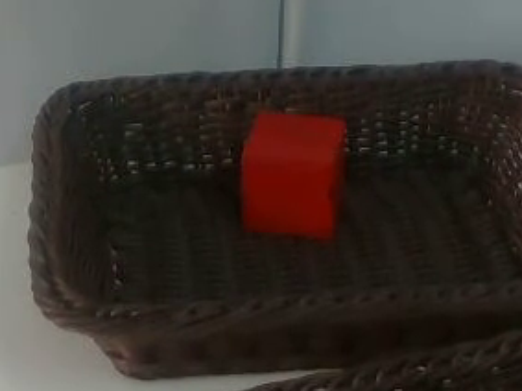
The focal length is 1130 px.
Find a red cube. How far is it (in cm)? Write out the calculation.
Pixel: (292, 157)
Endpoints: (287, 234), (296, 115)
Span in pixels = √((296 − 287)² + (234 − 115)²) = 119 px
Real span ≈ 6.5 cm
Distance = focal length × real span ÷ span in pixels = 1130 × 6.5 ÷ 119 = 61.7 cm
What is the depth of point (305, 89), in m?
0.641
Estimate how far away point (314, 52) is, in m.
0.713
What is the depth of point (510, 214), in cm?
63.5
